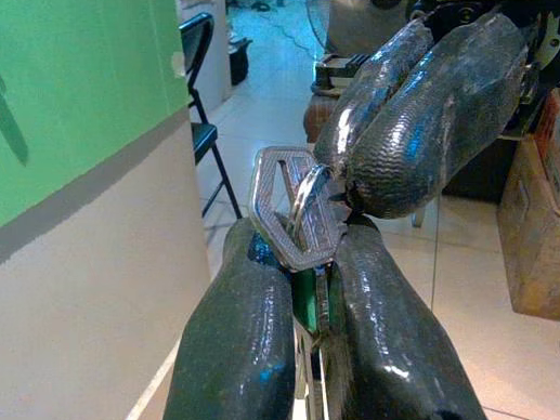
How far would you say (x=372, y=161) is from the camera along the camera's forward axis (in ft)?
0.289

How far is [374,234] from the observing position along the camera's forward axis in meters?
0.083

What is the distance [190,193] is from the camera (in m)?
0.918

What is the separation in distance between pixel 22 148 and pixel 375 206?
0.506 m

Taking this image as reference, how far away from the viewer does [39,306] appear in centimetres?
57.8

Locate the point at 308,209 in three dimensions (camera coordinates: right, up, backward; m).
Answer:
(0.005, 0.000, -0.082)

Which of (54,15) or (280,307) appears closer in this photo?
(280,307)

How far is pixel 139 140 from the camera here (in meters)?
0.715

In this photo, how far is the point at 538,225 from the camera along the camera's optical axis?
113.2 cm

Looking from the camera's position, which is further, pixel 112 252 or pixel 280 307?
pixel 112 252

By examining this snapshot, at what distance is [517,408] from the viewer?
974 millimetres

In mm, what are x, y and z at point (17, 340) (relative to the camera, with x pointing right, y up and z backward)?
(-335, -167, -554)

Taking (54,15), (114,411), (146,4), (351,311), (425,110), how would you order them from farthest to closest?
(114,411) > (146,4) > (54,15) > (425,110) > (351,311)

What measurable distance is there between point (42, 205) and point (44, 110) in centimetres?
12.1

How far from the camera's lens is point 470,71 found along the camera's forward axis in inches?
3.94

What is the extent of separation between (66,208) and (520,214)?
1.218 m

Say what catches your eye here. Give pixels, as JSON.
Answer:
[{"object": "key", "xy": [288, 208]}]
